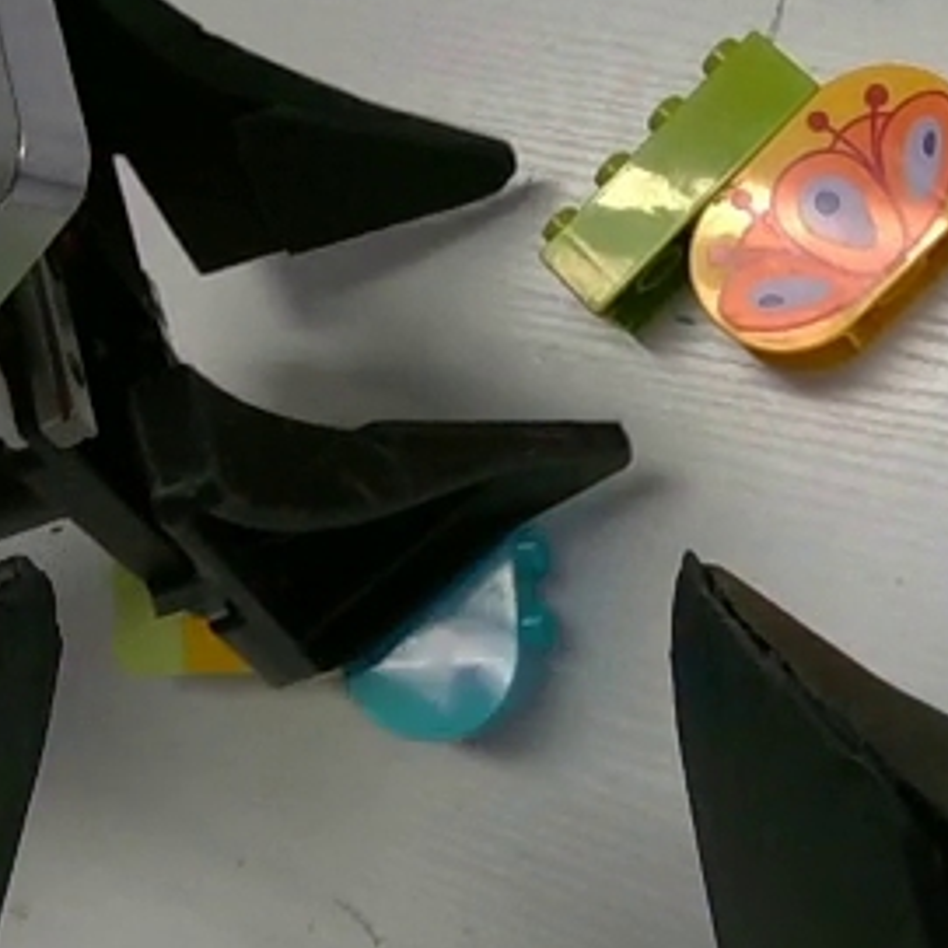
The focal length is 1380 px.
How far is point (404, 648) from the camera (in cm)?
29.7
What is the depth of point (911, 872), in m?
0.079
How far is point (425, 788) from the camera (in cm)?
32.6
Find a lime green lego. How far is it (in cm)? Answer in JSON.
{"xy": [617, 246], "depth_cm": 28.5}
